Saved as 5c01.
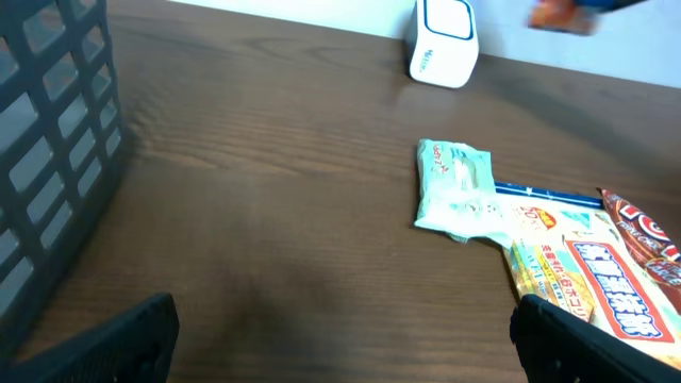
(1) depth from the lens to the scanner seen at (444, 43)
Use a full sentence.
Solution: Seen from the camera, the scanner seen at (444, 43) lies at a depth of 17.7 in.
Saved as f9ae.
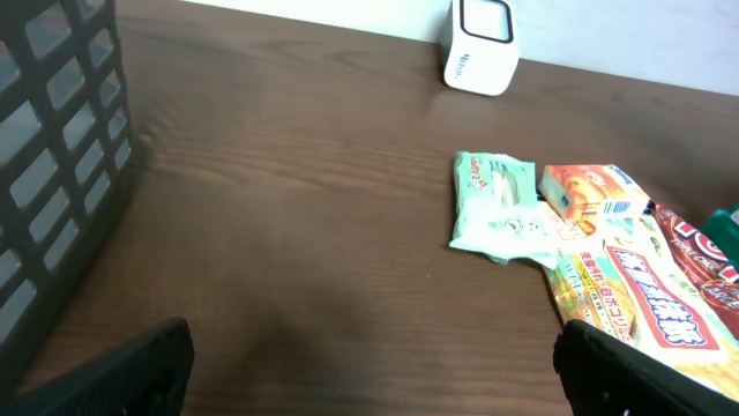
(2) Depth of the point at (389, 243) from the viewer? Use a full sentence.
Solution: The camera is separated from the point at (389, 243) by 11.6 in.
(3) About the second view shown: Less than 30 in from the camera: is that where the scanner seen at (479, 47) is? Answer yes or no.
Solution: yes
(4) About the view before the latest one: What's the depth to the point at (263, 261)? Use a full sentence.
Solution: The point at (263, 261) is at a depth of 9.9 in.
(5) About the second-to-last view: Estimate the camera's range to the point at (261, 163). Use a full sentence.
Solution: Relative to the camera, the point at (261, 163) sits at a depth of 12.5 in.
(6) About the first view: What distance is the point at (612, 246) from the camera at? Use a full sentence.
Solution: The distance between the lens and the point at (612, 246) is 11.4 in.
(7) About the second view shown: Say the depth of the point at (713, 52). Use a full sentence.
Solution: The distance from the camera to the point at (713, 52) is 25.4 in.
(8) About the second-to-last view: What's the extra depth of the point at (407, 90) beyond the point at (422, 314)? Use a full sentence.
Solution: Measured from the camera, the point at (407, 90) sits behind the point at (422, 314) by 8.6 in.
